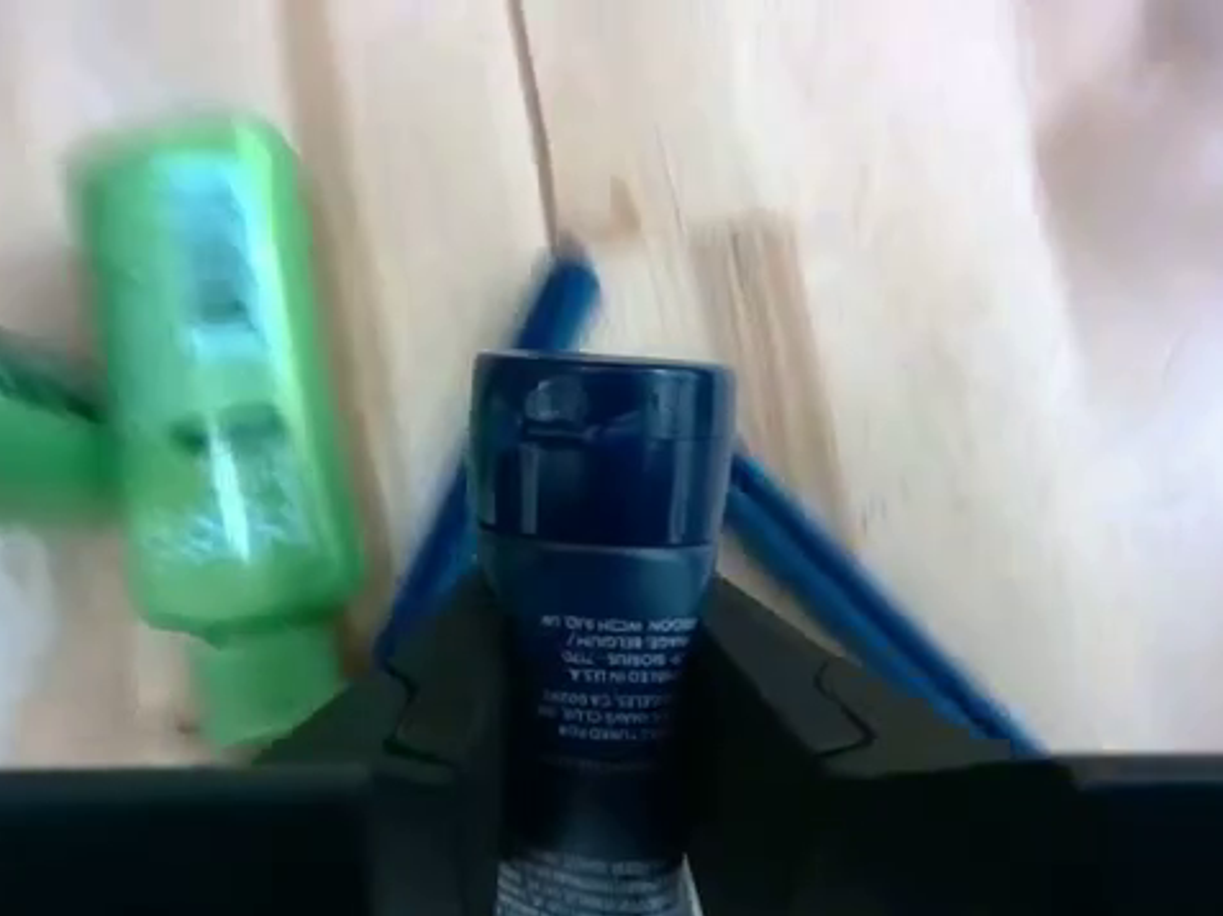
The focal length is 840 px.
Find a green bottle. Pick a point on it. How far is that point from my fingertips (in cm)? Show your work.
Where the fingertips would meet: pixel (594, 597), depth ≈ 10.9 cm
Green bottle: pixel (242, 522), depth ≈ 12.4 cm
Forward = object depth - fingertip depth = 12.4 - 10.9 = 1.5 cm
Right of the fingertips ≈ -5.1 cm
Down from the fingertips ≈ -0.8 cm
Total distance = √(forward² + right² + down²) = √(1.5² + (-5.1)² + (-0.8)²) = 5.4 cm
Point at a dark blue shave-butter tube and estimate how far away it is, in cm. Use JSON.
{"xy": [601, 450], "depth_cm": 7.9}
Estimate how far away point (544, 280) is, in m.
0.148
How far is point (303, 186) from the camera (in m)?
0.155
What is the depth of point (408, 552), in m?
0.147
